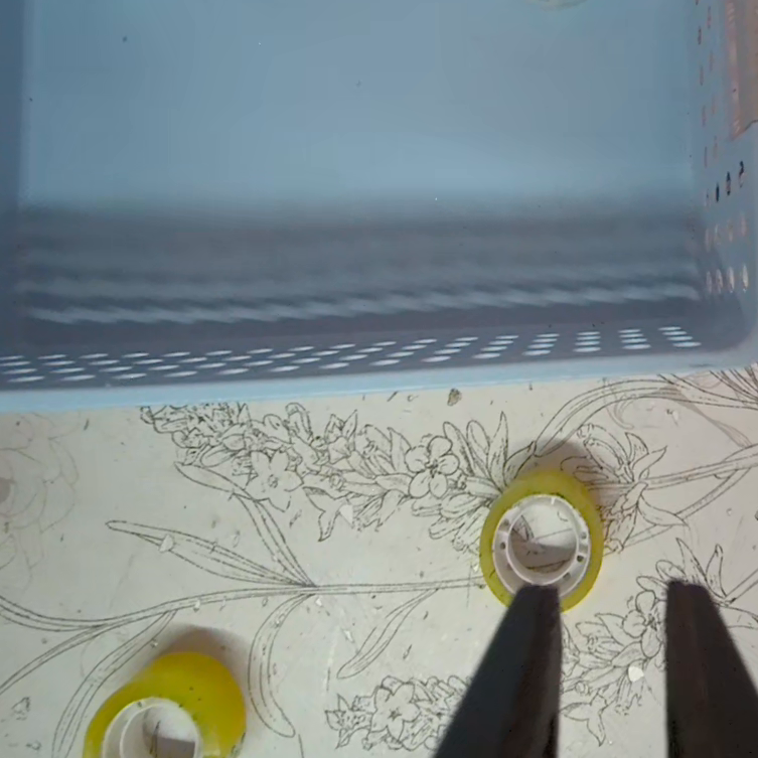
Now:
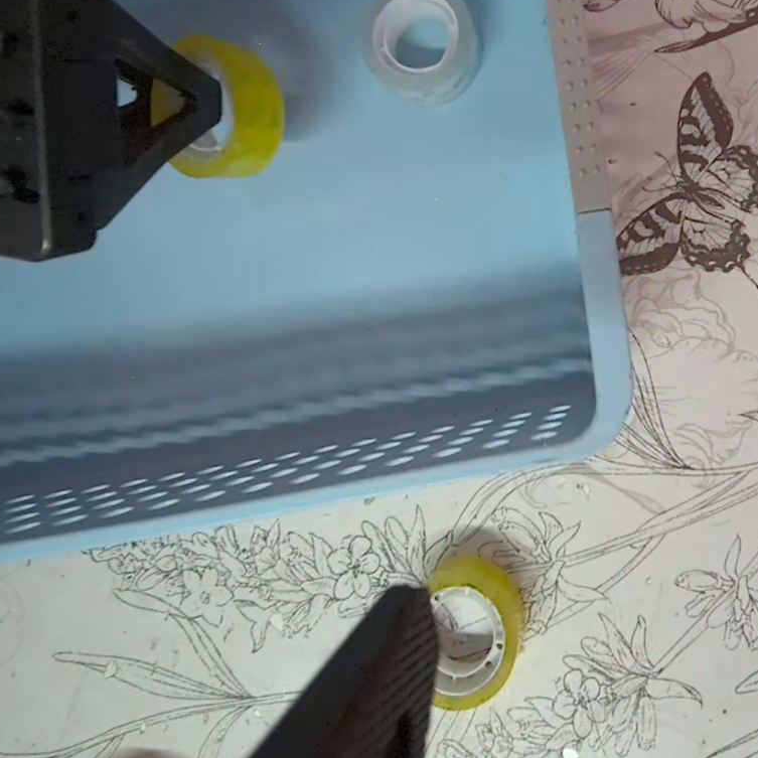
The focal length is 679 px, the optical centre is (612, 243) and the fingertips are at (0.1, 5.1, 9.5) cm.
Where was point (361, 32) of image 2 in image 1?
out of view
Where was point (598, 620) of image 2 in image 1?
[675, 545]
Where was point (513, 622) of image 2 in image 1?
[595, 537]
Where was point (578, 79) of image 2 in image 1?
out of view
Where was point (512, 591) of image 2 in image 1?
[594, 507]
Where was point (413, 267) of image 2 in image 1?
[521, 171]
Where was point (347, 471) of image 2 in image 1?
[439, 360]
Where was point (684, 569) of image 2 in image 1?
out of view
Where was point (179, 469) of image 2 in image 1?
[260, 346]
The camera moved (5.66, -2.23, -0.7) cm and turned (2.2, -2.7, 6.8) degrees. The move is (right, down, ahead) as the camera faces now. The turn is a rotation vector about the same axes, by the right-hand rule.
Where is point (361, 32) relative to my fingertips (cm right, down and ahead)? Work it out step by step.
Same point in image 1: out of view, so can't triangulate
Estimated depth ≈ 28.0 cm
Right of the camera ≈ -10.3 cm
Down from the camera ≈ -8.1 cm
From the fingertips = (right, down, depth) − fingertips = (-10.3, -8.1, 28.0) − (0.1, 5.1, 9.5) = (-10.4, -13.2, 18.5) cm
Between the fingers? no
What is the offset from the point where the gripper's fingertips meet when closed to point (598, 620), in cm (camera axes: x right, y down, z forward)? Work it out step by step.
Same point in image 1: (675, 545)
Lens distortion: small
Corrected for the turn = (675, 545) rotated by (-2.2, 2.7, -6.8) degrees = (747, 567)
Disparity in x = 747 − 598 = 149 px
Pixels from centre = 747 − 612 = 135 px
Depth = (focal length × move right − pixels from centre × move ahead) ÷ disparity = (679 × 5.66 − 135 × (-0.7)) ÷ 149 = (3843.14 − (-94.5)) ÷ 149 = 3937.64 ÷ 149 = 26.4 cm
Right of the camera ≈ -0.6 cm
Down from the camera ≈ 13.7 cm
From the fingertips = (right, down, depth) − fingertips = (-0.6, 13.7, 26.4) − (0.1, 5.1, 9.5) = (-0.7, 8.6, 16.9) cm
Between the fingers? no
